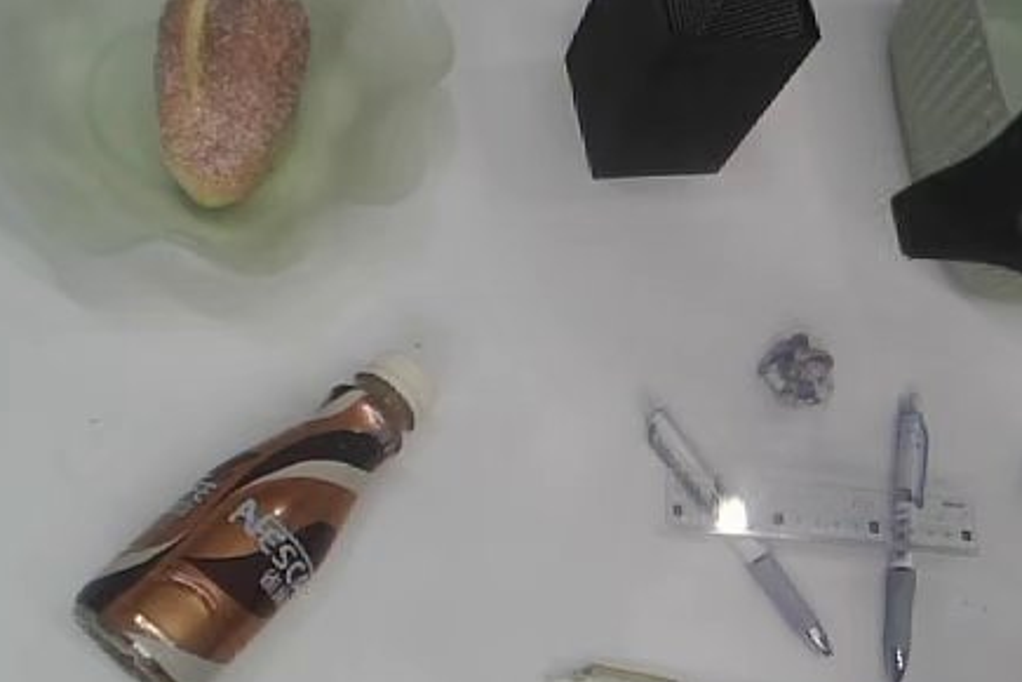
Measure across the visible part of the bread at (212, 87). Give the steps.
True span ≈ 5.8 cm
Endpoints: (156, 87), (299, 87)
Apparent span = 299 − 156 = 143 px
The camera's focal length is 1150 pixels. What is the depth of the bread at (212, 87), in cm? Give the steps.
Depth = focal length × true span ÷ apparent span = 1150 × 5.8 ÷ 143 = 46.6 cm
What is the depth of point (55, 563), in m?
0.461
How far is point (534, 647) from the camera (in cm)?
50.2
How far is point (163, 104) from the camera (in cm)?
48.0
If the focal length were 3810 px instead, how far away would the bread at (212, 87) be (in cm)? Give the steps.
Depth = focal length × true span ÷ apparent span = 3810 × 5.8 ÷ 143 = 154.5 cm
